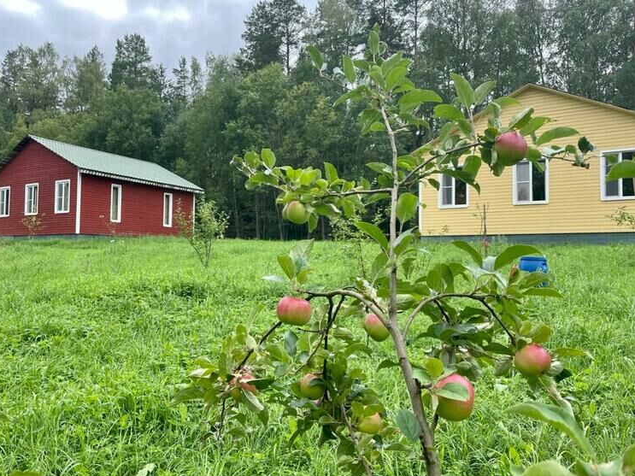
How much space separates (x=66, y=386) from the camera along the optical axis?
2.68m

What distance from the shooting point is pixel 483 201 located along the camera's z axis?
1183 cm

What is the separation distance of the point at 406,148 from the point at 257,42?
1392cm

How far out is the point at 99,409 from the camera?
93.0 inches

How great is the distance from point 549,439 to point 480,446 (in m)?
0.33

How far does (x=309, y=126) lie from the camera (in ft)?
78.7

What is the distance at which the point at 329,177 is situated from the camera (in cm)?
95

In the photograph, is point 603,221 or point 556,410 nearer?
point 556,410

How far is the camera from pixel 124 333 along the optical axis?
3.68 meters

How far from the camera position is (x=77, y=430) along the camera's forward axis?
85.2 inches

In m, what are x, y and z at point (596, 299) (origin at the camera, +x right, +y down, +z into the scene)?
(2.65, 0.58, 4.47)

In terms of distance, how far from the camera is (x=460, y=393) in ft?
2.03

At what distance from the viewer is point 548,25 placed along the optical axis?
24.7m

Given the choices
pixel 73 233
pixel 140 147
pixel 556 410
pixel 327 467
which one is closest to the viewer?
pixel 556 410

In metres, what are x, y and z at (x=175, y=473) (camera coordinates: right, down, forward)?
(-0.59, 0.97, 1.92)

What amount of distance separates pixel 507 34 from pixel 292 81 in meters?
11.7

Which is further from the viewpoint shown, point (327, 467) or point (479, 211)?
point (479, 211)

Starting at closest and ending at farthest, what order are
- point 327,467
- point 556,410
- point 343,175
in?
point 556,410, point 327,467, point 343,175

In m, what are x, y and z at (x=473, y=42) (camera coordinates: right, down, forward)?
(8.13, -10.18, 24.62)

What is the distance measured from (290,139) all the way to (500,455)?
23.3 m

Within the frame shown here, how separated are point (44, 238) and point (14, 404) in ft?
50.4

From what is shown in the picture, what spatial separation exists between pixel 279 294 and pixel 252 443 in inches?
113

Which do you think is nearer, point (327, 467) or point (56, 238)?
point (327, 467)
